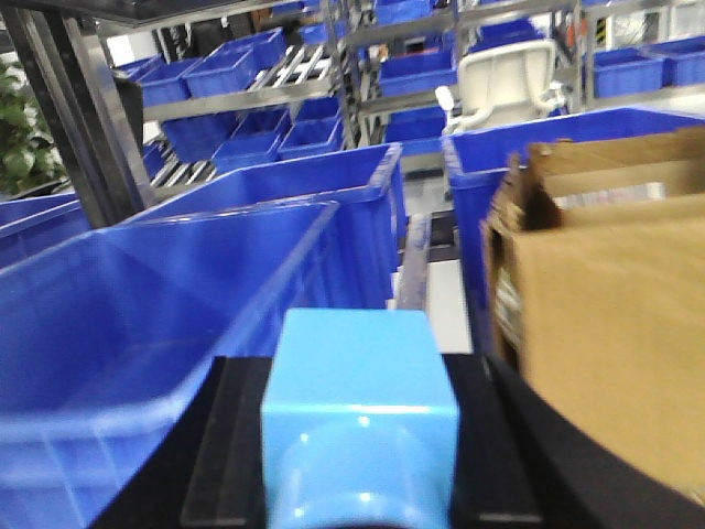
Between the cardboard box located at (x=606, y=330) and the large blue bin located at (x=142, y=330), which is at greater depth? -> The large blue bin is further.
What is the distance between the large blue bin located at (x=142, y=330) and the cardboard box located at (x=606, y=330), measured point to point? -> 57.1 cm
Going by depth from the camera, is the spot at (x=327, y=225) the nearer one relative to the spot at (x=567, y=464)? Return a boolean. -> False
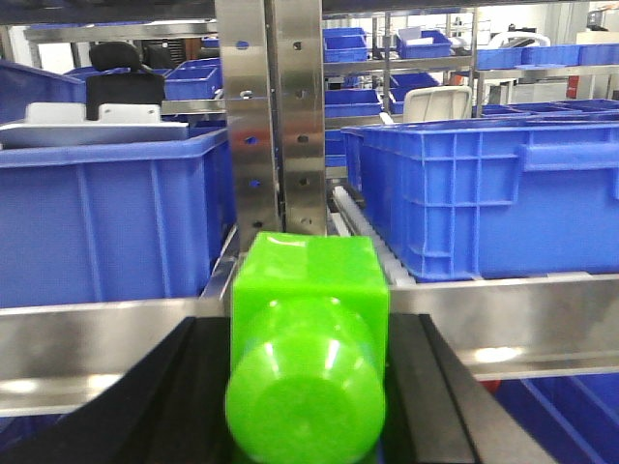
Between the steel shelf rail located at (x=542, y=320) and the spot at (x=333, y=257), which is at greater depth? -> The steel shelf rail located at (x=542, y=320) is further.
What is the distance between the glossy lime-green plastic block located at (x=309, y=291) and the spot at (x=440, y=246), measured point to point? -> 43.3 cm
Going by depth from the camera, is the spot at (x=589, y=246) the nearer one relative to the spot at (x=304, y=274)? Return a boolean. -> False
